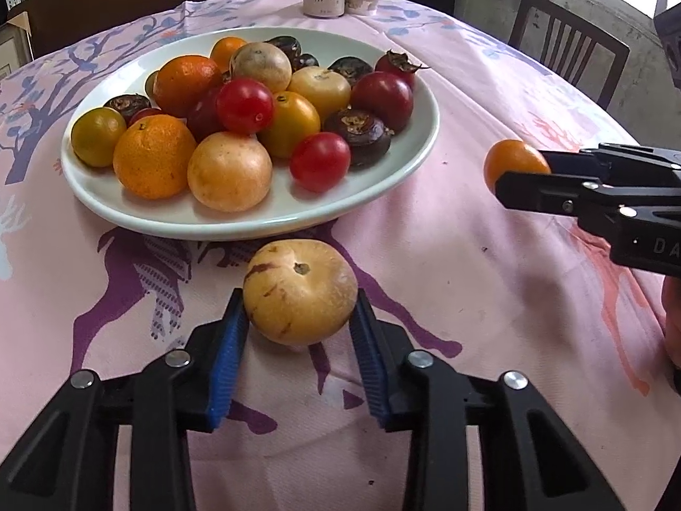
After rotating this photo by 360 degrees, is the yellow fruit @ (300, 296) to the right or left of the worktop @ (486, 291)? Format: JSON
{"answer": "left"}
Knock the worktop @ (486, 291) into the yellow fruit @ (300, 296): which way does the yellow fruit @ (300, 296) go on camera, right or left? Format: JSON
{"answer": "left"}
